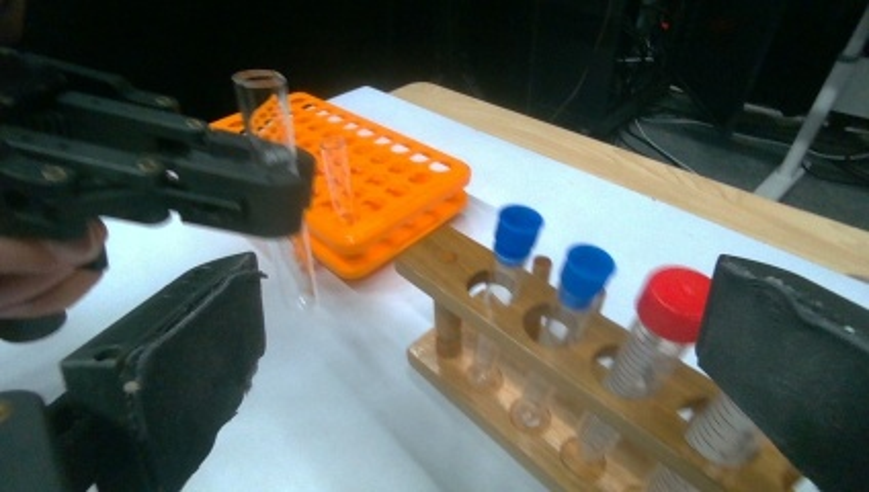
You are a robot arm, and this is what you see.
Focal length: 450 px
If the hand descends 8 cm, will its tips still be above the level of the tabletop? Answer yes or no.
yes
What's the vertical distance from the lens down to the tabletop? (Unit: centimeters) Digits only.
22.2
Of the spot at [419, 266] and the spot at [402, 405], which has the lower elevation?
spot at [402, 405]
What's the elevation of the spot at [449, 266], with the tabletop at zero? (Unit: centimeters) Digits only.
8.5
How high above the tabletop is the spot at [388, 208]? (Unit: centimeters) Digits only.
4.8
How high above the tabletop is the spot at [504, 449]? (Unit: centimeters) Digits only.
0.0
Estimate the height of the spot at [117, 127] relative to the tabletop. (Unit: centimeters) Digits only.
15.6
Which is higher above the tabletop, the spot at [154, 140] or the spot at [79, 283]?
spot at [154, 140]
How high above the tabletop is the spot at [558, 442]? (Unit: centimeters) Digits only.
1.5
